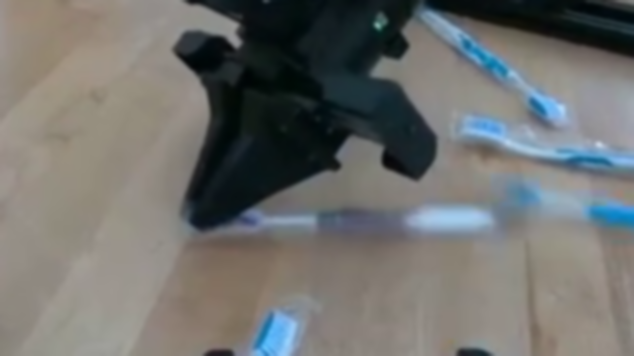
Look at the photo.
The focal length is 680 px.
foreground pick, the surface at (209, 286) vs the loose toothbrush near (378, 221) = the surface at (209, 286)
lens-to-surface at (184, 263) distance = 34.6 cm
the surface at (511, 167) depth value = 46.8 cm
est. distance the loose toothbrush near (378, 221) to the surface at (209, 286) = 11.4 cm
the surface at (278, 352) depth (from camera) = 30.0 cm
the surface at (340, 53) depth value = 33.9 cm
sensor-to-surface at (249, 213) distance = 38.5 cm
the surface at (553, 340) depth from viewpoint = 34.8 cm
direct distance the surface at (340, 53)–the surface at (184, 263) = 13.2 cm
